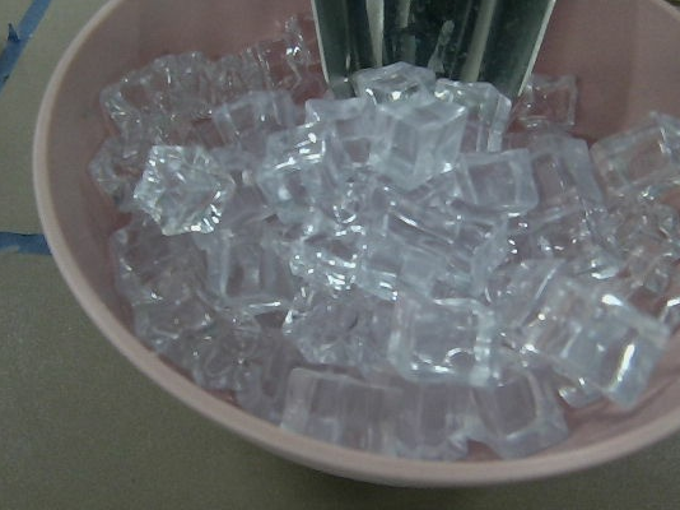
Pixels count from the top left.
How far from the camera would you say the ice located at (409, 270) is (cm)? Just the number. 17.6
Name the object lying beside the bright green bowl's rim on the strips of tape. The bowl is pink rather than bright green, and no object is visible lying on the strips of blue tape.
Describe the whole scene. A round pink bowl full of clear ice-like cubes sits on a dull brownish-grey surface. A shiny metallic object reaches into the cubes from the top of the view, and bits of blue tape are visible at the left.
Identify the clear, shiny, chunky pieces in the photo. They are ice cubes, or clear imitation ones.
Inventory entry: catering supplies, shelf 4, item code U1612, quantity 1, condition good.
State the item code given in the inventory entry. The item code is U1612.
